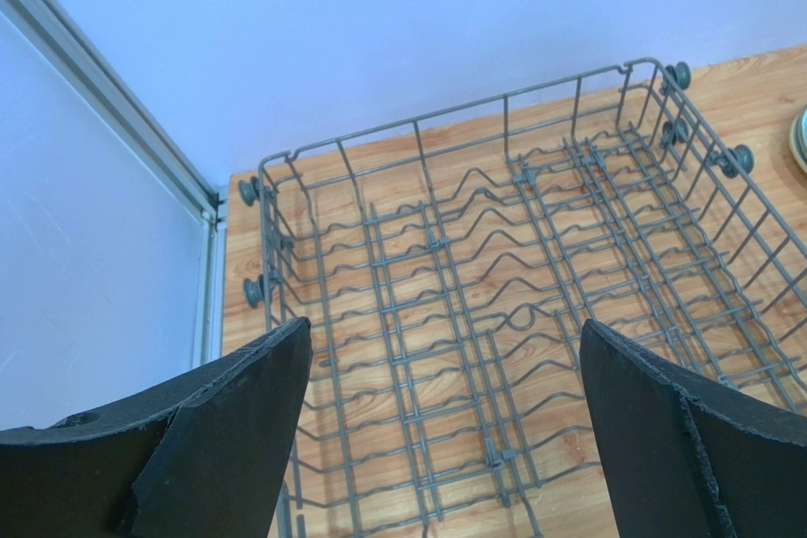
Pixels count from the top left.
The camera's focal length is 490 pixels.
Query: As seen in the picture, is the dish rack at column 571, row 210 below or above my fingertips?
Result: above
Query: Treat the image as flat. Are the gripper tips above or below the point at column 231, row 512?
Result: above
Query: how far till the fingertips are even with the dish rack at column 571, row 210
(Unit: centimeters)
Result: around 32.4 cm
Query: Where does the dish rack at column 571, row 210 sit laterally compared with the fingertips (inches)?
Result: right 5.4 in
